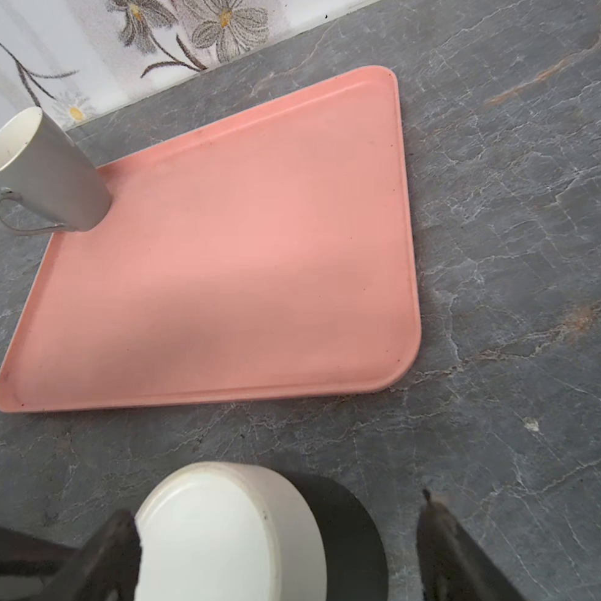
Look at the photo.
**Moving the mug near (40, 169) away from the photo's centre by pulling: which side is the puller on, right or left?**
Left.

**Is a rightward sweep from the image centre the one that risks meeting the mug?**
No.

